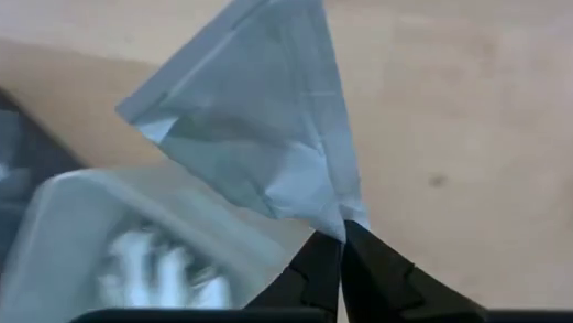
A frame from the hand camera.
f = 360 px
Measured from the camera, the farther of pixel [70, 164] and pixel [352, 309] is pixel [70, 164].
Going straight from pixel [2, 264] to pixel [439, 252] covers 30.9 cm.
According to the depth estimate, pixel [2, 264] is 26.9 cm from the camera.
